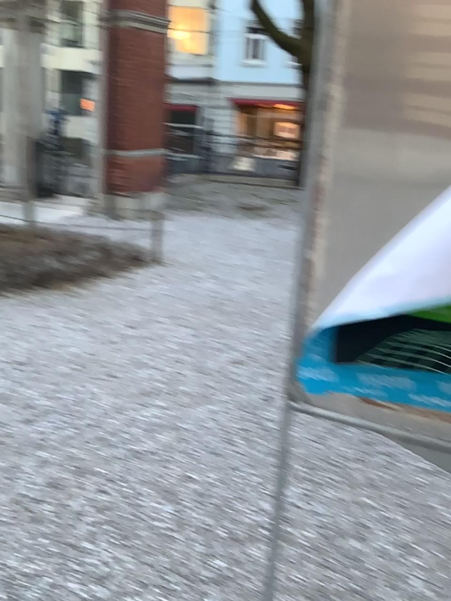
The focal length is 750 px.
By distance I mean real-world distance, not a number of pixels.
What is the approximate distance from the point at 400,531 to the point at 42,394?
2.09 meters

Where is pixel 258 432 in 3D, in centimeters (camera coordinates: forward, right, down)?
(384, 17, 67)

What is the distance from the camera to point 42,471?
10.6 ft

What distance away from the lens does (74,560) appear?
2.60 m

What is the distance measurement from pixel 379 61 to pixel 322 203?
28 cm

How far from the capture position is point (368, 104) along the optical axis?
4.58ft

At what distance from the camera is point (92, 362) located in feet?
15.5

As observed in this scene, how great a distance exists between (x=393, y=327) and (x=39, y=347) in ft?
12.5

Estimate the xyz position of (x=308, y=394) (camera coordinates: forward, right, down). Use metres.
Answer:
(1.56, 0.17, 0.19)

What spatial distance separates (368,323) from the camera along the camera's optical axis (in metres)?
1.46

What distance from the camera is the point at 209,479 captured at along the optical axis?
3.29 m

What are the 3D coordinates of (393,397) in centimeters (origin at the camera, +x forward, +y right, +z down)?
(150, 33, 19)

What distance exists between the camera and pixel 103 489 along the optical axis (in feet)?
10.2

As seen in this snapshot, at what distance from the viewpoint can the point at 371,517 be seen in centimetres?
306

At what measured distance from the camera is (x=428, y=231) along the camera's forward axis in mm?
1266
